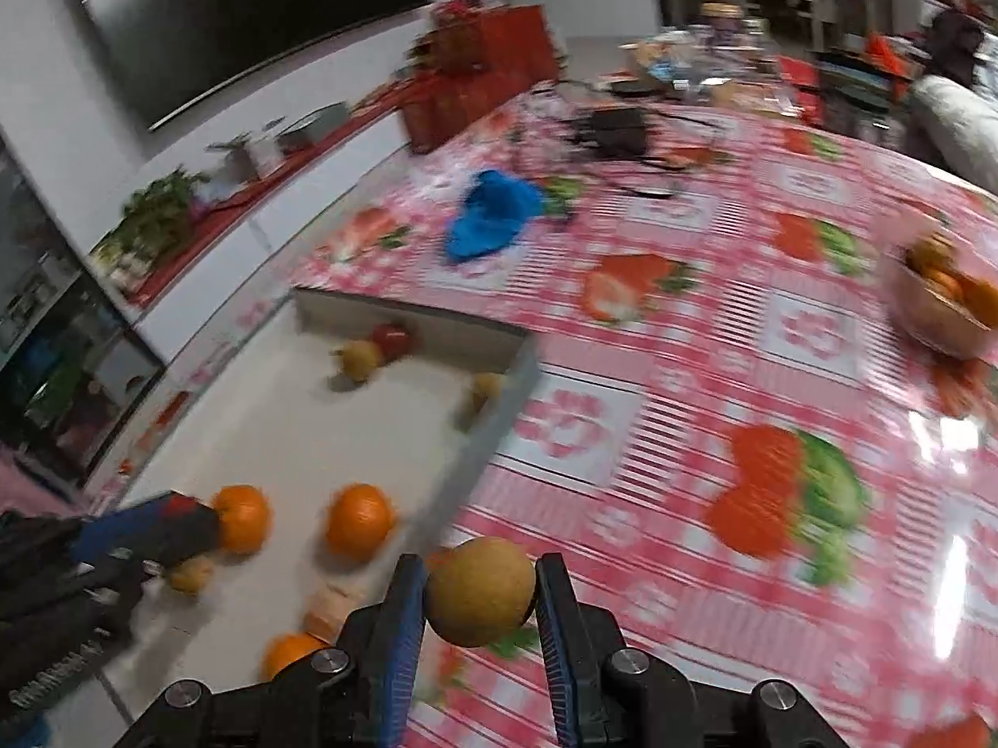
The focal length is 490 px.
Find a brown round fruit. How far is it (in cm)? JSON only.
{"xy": [482, 588], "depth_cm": 10.3}
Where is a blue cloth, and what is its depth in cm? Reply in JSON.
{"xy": [499, 202], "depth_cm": 38.0}
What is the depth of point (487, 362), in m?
0.286
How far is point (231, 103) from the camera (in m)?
1.398
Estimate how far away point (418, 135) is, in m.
1.948
